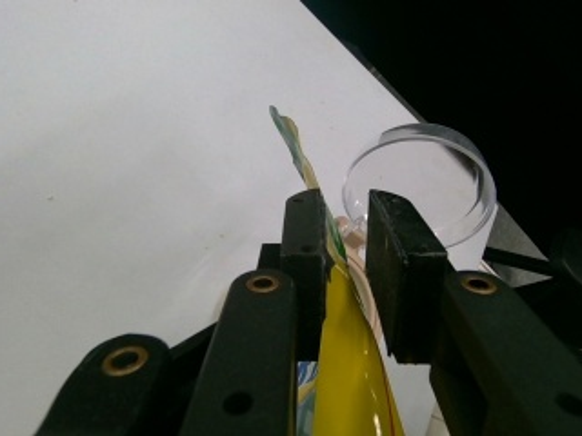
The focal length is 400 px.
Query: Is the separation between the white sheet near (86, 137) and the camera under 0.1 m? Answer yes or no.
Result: no
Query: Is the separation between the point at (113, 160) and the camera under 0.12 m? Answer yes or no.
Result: no
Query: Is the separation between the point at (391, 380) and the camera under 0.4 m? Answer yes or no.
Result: yes
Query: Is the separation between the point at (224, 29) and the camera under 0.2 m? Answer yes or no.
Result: no
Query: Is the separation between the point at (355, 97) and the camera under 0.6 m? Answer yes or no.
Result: yes
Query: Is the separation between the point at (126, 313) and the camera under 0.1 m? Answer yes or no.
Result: no
